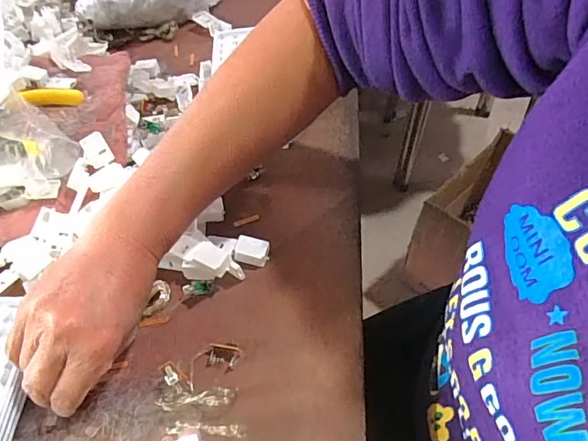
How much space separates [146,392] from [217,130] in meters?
0.185

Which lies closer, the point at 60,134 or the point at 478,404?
the point at 478,404

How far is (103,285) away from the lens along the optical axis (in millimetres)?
285

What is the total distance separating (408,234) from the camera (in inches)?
48.77

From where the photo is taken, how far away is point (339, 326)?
339 mm

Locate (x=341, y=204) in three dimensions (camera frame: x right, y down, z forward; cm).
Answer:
(3.9, -1.3, 41.1)

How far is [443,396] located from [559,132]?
197mm

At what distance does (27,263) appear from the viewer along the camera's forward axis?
1.232ft

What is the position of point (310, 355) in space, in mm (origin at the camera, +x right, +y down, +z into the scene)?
(11, 93, 325)

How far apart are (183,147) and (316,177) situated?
153 mm

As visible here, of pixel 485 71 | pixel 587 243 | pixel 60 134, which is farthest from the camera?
pixel 60 134

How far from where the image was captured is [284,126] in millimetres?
333

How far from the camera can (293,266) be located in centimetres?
37.4

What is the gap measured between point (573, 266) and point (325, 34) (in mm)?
195

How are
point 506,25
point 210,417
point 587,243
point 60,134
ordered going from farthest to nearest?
point 60,134, point 210,417, point 506,25, point 587,243

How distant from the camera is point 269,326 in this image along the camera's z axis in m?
0.342

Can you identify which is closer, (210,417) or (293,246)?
(210,417)

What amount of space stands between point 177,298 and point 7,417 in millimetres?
138

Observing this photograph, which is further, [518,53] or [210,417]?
[210,417]

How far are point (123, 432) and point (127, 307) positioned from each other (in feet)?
0.289

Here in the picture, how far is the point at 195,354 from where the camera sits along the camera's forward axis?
12.99 inches

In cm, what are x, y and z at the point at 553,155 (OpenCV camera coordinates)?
(11.5, -2.9, 22.6)

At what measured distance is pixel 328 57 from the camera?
1.056 feet
